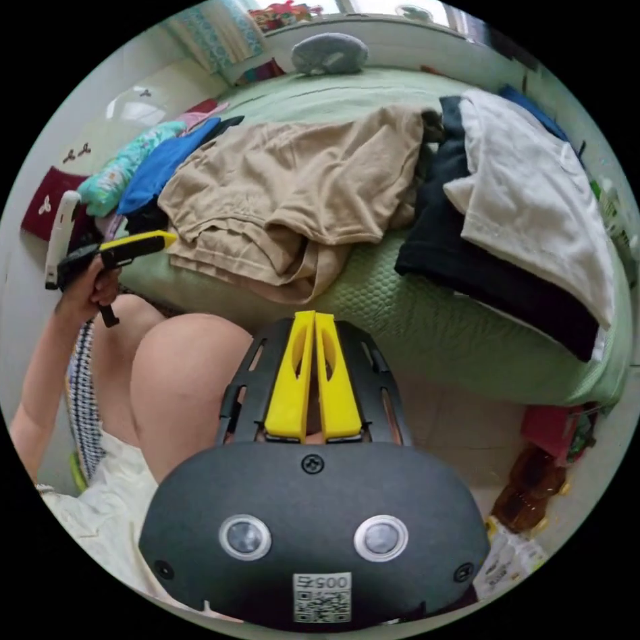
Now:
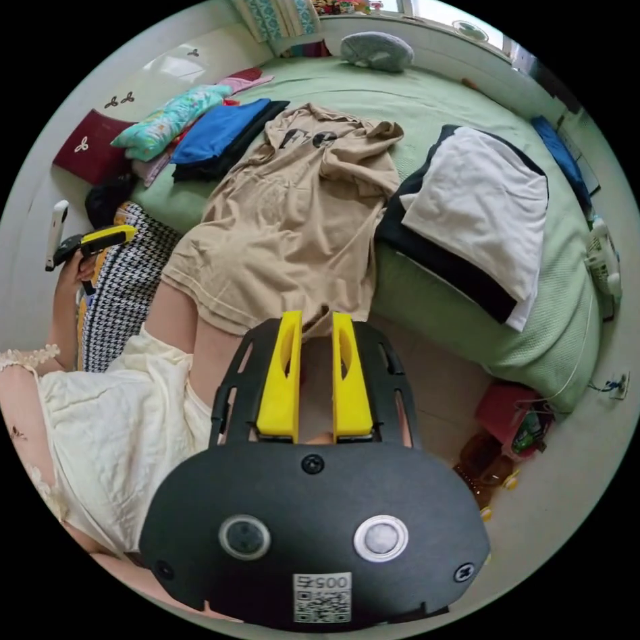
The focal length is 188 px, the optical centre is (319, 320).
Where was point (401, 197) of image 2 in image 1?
[446, 187]
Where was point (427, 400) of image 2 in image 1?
[470, 434]
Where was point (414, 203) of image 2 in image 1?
[477, 195]
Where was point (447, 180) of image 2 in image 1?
[505, 152]
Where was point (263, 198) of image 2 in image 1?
[214, 236]
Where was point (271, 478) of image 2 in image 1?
on the gripper
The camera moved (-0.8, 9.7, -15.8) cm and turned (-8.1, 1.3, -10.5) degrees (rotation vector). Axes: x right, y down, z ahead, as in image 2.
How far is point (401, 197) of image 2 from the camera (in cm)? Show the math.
Same point in image 1: (446, 187)
Lens distortion: too large to triangulate
Depth by eye: about 26.1 cm
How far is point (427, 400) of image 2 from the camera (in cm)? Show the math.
Same point in image 1: (470, 434)
Lens distortion: too large to triangulate
Depth by eye: about 73.2 cm
